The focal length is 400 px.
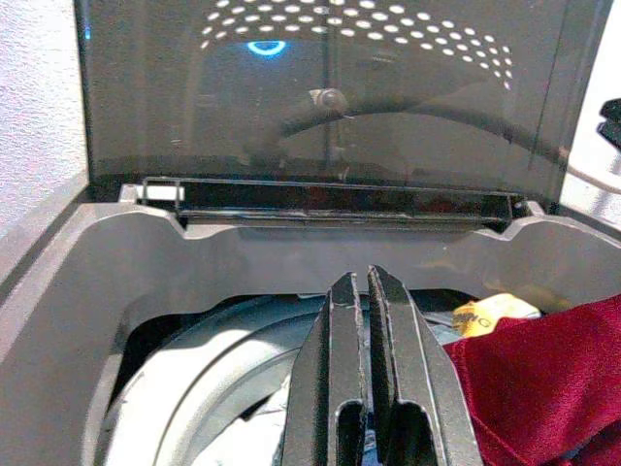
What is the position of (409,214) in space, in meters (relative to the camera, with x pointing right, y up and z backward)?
(0.089, 0.014, -0.360)

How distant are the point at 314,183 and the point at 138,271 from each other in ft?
0.495

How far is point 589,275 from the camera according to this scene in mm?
345

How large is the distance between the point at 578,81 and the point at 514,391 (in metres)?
0.330

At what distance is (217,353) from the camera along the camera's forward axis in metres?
0.353

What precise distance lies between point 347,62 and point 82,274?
0.244 meters

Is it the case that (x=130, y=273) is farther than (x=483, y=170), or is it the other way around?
(x=483, y=170)

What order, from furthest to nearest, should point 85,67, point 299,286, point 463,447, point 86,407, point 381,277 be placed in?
point 299,286, point 85,67, point 86,407, point 381,277, point 463,447

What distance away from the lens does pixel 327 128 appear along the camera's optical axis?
0.340 meters

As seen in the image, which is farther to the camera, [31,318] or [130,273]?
[130,273]

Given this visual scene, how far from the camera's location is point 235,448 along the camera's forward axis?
362 millimetres

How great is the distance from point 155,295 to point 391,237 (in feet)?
0.657

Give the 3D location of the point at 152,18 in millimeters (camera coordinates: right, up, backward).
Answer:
(-108, 143, -270)

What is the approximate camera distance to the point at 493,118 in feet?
1.209

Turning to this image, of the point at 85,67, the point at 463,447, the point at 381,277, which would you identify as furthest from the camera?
the point at 85,67

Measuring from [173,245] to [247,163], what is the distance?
0.306 feet

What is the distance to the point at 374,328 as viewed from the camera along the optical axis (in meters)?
0.088

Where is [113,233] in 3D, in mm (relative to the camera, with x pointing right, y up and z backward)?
(-131, -3, -261)

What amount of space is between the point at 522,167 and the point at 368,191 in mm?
171

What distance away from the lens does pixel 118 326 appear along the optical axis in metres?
0.263

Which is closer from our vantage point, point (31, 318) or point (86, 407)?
point (31, 318)

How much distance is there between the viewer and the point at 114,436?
0.261m

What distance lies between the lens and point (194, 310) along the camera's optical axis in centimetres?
31.8
